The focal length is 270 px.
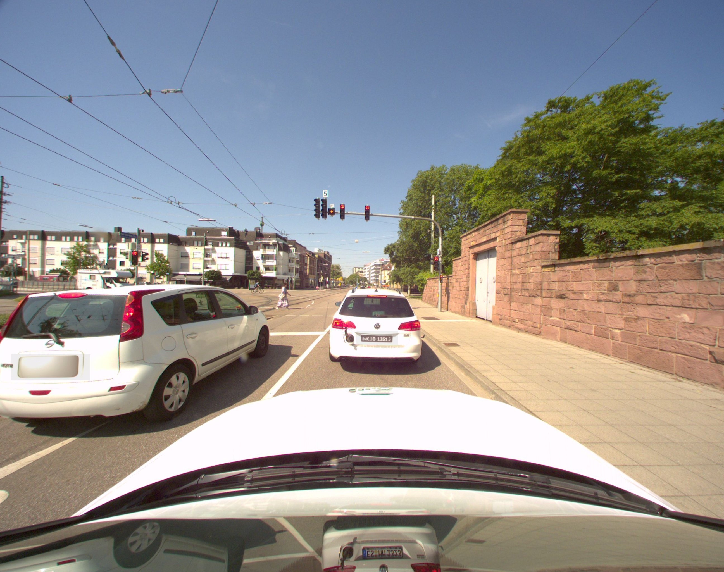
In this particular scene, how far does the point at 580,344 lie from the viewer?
5972mm

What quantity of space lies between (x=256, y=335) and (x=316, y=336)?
8.72 ft

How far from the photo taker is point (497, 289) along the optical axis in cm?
963

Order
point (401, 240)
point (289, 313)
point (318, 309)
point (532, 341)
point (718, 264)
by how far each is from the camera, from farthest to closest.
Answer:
point (401, 240) → point (318, 309) → point (289, 313) → point (532, 341) → point (718, 264)

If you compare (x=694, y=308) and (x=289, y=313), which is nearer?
(x=694, y=308)

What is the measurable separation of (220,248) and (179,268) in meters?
11.3

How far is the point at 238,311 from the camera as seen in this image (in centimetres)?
497

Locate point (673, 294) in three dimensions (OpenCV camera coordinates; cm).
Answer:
(470, 15, 415)

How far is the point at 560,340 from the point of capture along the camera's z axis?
655 cm

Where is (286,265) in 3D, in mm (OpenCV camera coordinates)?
(-22407, -5305, 75354)

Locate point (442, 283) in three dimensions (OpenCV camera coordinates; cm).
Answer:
(485, -8, 1737)

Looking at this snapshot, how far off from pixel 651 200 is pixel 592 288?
1373cm

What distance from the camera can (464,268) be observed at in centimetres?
1305

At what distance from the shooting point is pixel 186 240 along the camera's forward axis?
6613cm

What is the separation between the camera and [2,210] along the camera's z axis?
24609 mm

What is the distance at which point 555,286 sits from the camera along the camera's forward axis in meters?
6.76

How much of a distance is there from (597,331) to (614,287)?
98 cm

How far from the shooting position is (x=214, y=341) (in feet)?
12.9

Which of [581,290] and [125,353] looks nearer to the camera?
[125,353]

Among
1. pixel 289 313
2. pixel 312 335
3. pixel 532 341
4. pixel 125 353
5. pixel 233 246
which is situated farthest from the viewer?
pixel 233 246

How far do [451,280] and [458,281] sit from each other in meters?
1.44

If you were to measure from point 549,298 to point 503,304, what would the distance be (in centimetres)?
226
